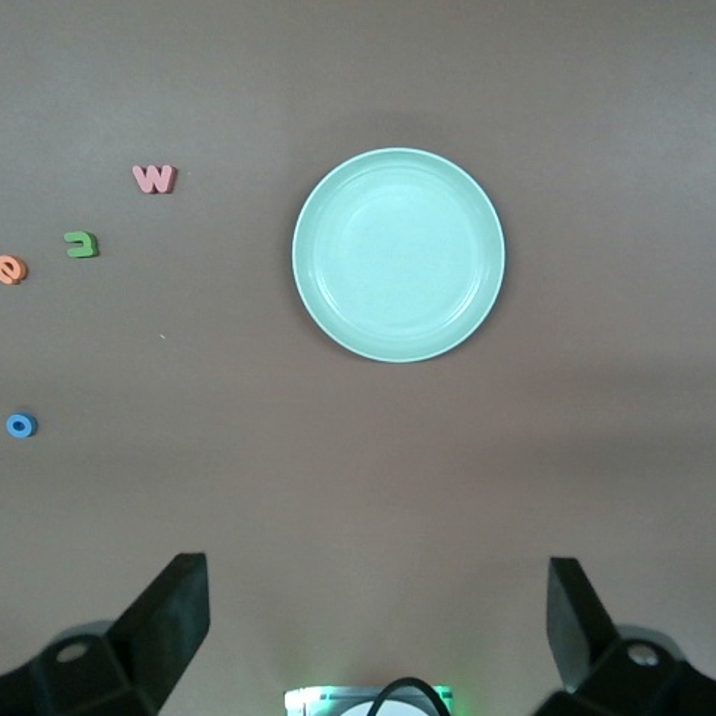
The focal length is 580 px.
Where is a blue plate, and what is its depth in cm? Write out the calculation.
Pixel: (399, 237)
Opposite edges: (398, 148), (398, 361)
Apparent span = 361 − 148 = 213 px
Physical span ≈ 19.8 cm
Distance from the camera = focal length × physical span / apparent span = 580 × 19.8 / 213 = 53.9 cm
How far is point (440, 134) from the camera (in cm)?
54.0
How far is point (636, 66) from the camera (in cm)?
53.3
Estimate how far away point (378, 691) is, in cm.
68.0
